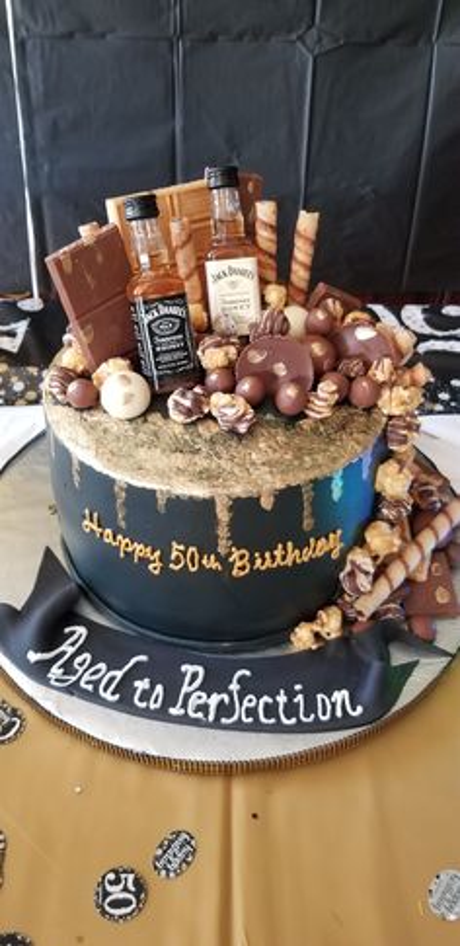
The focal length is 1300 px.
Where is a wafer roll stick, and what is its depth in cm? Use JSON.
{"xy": [303, 256], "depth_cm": 78.9}
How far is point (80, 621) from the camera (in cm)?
77.6
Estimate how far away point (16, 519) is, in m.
0.849
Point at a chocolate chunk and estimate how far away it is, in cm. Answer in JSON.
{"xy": [96, 295], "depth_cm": 72.9}
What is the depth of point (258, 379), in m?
0.729
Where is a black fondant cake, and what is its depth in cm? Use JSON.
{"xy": [213, 517], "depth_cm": 70.4}
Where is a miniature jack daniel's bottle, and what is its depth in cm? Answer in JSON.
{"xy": [158, 303], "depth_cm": 70.7}
